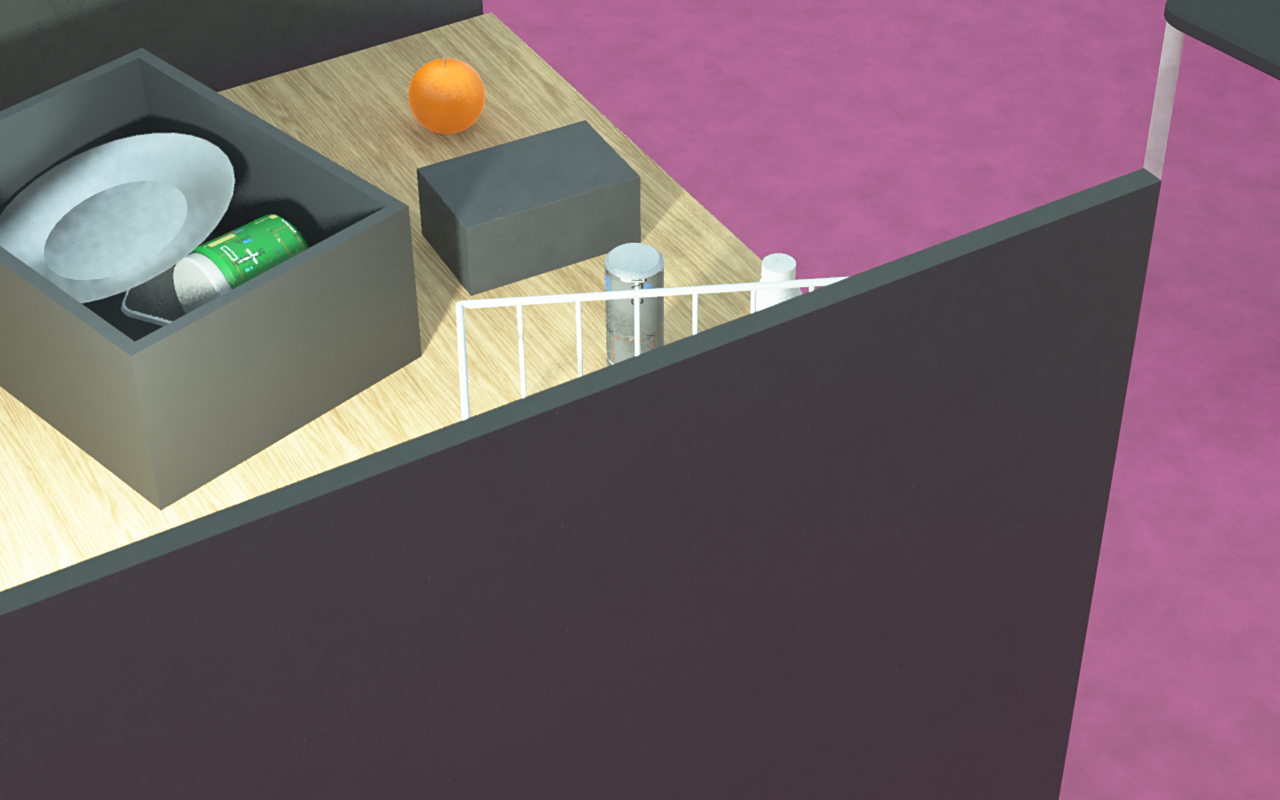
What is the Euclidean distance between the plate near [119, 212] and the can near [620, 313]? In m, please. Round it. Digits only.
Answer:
0.5
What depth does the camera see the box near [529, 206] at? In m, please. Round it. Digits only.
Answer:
2.2
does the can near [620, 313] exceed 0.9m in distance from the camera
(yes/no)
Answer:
Yes
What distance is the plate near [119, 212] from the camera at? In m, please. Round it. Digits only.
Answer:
2.1
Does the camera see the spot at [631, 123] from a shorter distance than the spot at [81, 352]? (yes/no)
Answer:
No
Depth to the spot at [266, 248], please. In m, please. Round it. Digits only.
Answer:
2.0
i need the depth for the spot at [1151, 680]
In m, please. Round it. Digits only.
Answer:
2.8
